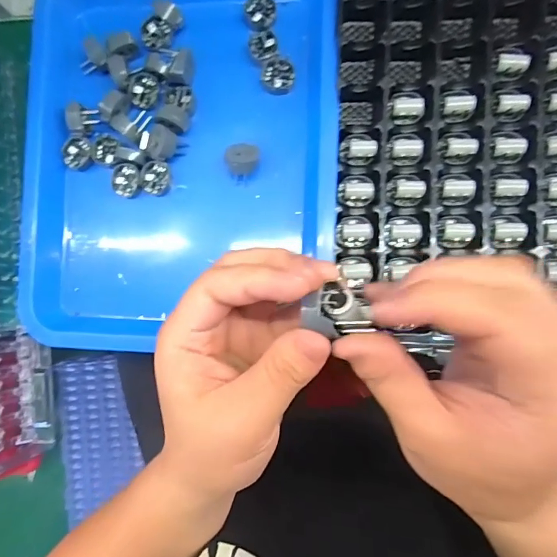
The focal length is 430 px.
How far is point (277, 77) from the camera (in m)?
0.36
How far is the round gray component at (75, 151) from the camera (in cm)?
38.6
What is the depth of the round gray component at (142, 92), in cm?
37.9
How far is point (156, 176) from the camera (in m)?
0.37
